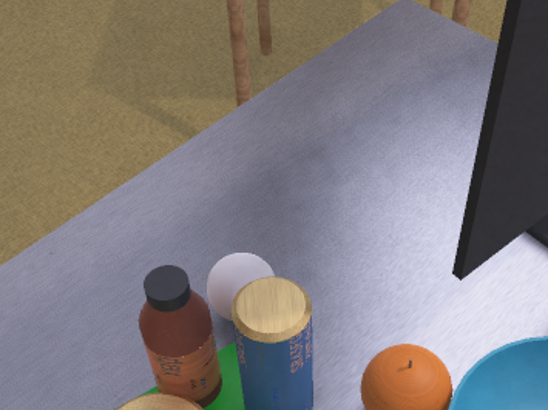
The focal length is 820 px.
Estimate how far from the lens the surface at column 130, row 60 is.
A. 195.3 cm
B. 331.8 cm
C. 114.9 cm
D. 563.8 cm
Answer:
A
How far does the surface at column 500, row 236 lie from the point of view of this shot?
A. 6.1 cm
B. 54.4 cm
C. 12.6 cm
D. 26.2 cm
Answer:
B
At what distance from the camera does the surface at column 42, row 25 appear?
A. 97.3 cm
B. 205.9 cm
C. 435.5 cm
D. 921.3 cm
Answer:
B
